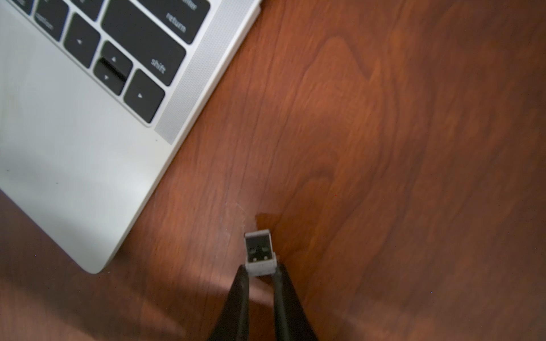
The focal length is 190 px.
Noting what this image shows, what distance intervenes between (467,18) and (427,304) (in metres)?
0.11

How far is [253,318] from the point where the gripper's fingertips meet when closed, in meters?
0.03

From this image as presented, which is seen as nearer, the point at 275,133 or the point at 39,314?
the point at 275,133

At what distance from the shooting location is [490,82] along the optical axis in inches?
2.70

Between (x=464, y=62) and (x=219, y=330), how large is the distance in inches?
4.83

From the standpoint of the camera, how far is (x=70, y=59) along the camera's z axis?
0.304ft

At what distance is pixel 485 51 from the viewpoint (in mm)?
67

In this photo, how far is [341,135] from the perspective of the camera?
8.1 cm

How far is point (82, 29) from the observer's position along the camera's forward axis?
0.09 m

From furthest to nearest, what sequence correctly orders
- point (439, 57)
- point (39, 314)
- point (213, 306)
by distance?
point (39, 314) > point (213, 306) > point (439, 57)

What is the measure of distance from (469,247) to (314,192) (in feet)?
0.22

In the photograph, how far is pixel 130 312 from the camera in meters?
0.12

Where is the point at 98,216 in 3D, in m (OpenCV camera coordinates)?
(-0.092, 0.026, 0.106)

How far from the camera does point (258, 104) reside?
0.281ft

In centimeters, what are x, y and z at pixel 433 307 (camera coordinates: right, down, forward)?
(7.7, 5.9, 8.6)

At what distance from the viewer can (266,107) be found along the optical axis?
0.280 ft

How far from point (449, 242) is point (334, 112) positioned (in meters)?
0.07

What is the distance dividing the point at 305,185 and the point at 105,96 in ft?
0.34

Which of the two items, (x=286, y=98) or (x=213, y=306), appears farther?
(x=213, y=306)

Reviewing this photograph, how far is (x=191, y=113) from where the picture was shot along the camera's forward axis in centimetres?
8.6

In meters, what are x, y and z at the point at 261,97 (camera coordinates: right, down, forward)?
(-0.001, -0.029, 0.085)

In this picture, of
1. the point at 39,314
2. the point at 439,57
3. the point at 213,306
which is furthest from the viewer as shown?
the point at 39,314

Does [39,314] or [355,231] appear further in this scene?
[39,314]

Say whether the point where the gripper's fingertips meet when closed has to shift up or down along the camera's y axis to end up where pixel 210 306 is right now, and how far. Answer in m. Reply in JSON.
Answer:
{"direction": "down", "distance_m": 0.025}

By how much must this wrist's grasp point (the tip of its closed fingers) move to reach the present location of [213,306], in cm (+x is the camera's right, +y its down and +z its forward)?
(-3.0, 2.4, 1.5)

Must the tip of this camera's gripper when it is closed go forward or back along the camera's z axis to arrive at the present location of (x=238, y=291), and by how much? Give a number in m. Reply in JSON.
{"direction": "back", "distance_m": 0.017}

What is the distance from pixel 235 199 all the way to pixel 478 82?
105 mm
